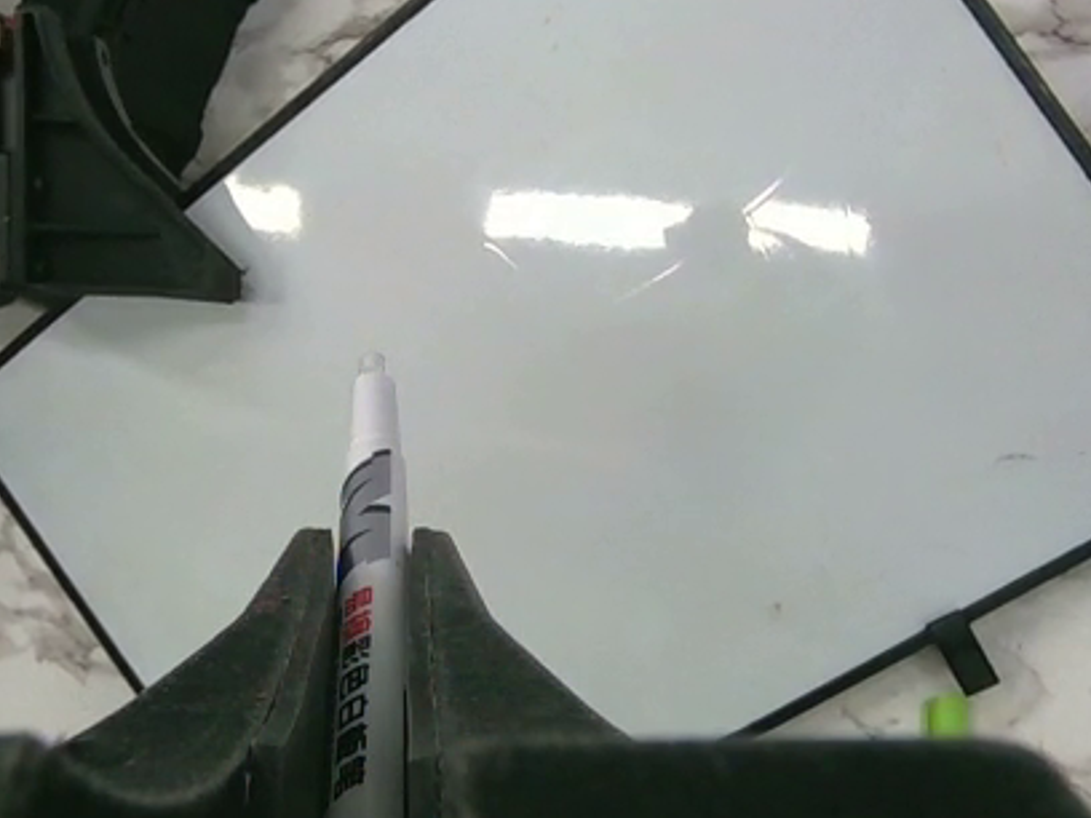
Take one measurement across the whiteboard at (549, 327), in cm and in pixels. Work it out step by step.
True span ≈ 29.7 cm
Edges: (355, 58), (815, 695)
Span in pixels = √((815 - 355)² + (695 - 58)²) = 786 px
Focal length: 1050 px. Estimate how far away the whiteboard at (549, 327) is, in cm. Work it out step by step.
Distance = focal length × true span / span in pixels = 1050 × 29.7 / 786 = 39.7 cm
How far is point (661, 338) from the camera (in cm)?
38.7
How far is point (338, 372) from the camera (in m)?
0.41
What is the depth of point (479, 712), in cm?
8.3
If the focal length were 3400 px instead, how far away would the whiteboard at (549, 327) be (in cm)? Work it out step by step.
Distance = focal length × true span / span in pixels = 3400 × 29.7 / 786 = 128.5 cm
